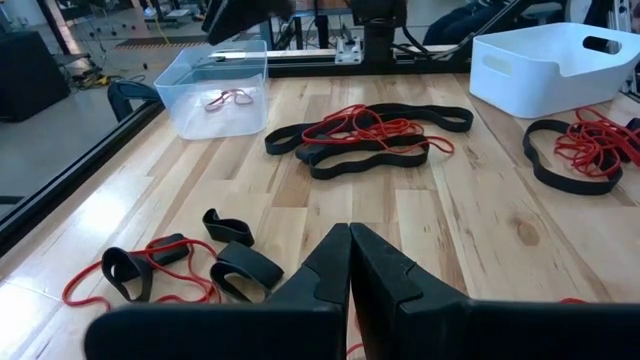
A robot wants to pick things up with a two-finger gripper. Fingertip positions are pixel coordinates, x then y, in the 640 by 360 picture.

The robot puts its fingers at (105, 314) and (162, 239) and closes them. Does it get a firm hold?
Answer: No

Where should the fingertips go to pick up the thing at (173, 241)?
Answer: [[91, 276], [181, 268]]

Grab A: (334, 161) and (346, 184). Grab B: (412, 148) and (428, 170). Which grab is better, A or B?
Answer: A

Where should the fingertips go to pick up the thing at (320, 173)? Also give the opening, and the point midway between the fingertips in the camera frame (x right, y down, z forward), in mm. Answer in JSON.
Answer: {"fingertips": [[355, 155], [366, 179]], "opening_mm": 48, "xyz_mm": [44, -18, 368]}

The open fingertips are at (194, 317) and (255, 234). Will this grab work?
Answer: No

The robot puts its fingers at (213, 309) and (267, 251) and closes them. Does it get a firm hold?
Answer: Yes

